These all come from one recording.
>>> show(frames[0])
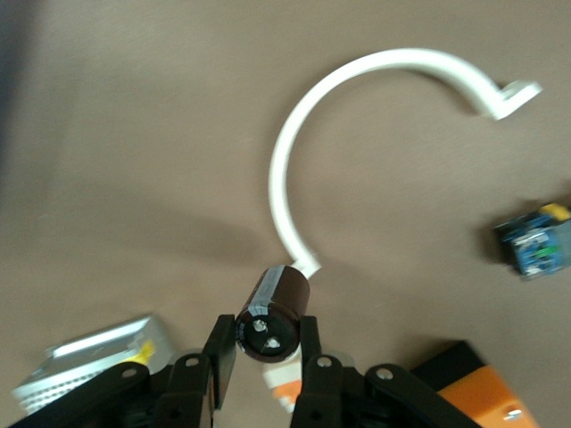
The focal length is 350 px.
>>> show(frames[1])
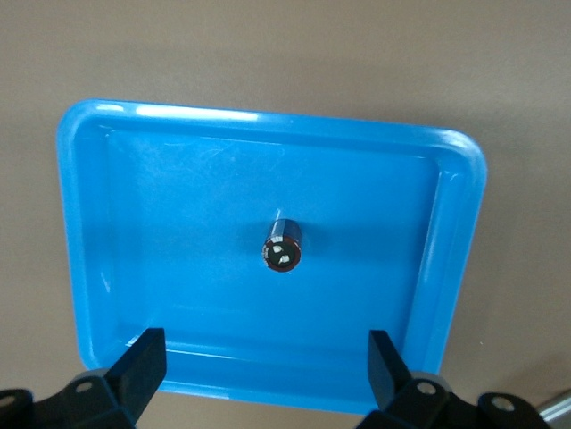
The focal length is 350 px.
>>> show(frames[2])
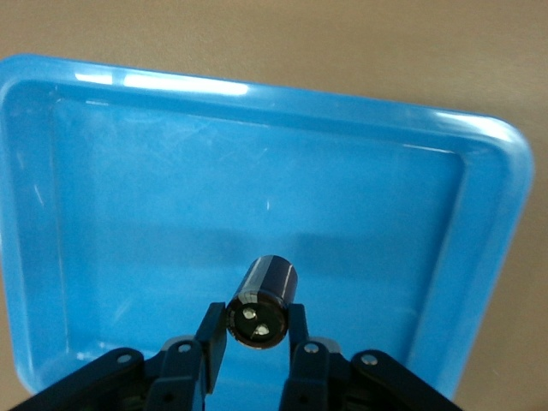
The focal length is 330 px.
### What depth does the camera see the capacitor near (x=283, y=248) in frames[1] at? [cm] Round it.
Along the camera's viewing axis, the capacitor near (x=283, y=248) in frames[1] is 26 cm out.

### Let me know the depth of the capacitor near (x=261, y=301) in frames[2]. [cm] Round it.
From the lens, the capacitor near (x=261, y=301) in frames[2] is about 14 cm away.

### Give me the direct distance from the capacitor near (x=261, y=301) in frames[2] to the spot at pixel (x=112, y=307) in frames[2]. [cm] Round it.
distance from the capacitor near (x=261, y=301) in frames[2] to the spot at pixel (x=112, y=307) in frames[2] is roughly 18 cm

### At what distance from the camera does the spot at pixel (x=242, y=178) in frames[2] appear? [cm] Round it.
The camera is separated from the spot at pixel (x=242, y=178) in frames[2] by 23 cm.

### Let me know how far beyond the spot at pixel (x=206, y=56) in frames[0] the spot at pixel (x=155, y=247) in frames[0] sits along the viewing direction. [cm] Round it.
The depth gap between the spot at pixel (x=206, y=56) in frames[0] and the farther spot at pixel (x=155, y=247) in frames[0] is 3 cm.

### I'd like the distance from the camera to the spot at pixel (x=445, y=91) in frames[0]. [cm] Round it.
The spot at pixel (x=445, y=91) in frames[0] lies at roughly 22 cm from the camera.

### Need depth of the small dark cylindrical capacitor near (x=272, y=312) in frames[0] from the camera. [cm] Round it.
The small dark cylindrical capacitor near (x=272, y=312) in frames[0] appears at a camera distance of 14 cm.

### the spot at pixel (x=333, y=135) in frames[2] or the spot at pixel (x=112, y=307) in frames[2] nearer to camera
For the spot at pixel (x=333, y=135) in frames[2] versus the spot at pixel (x=112, y=307) in frames[2], closer to the camera is the spot at pixel (x=333, y=135) in frames[2].

